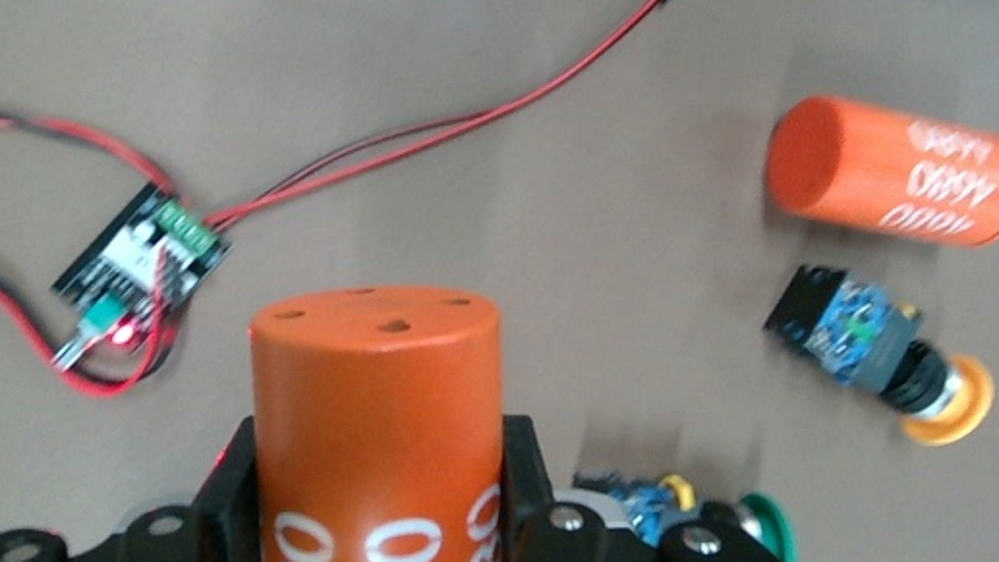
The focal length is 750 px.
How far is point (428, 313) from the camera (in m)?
0.133
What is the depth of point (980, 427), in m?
0.325
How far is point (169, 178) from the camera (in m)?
0.261
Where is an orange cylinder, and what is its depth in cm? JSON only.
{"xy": [375, 381], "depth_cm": 11.4}
